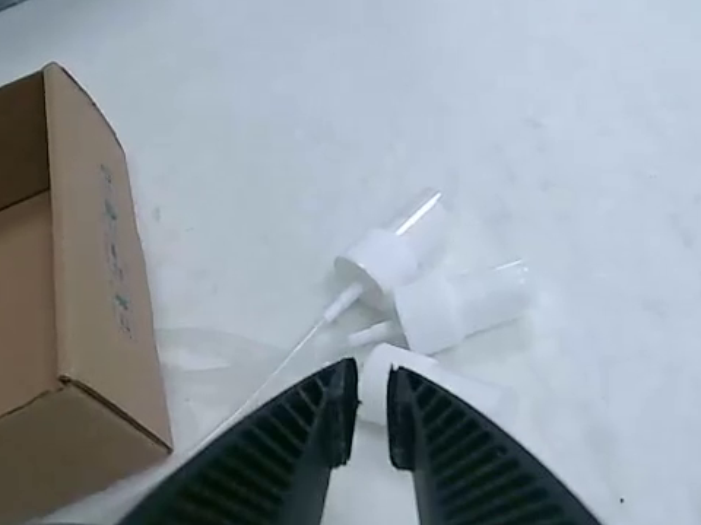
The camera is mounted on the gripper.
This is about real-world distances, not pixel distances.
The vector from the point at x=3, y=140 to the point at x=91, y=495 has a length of 6.0 in.
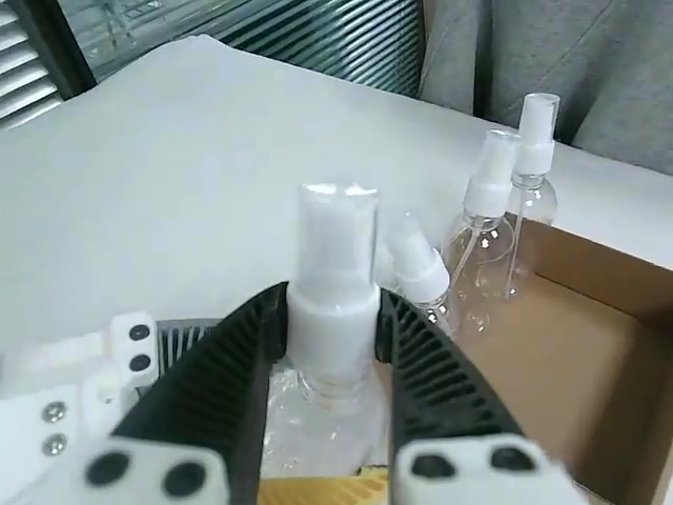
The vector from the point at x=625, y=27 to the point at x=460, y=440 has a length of 15.7 in.
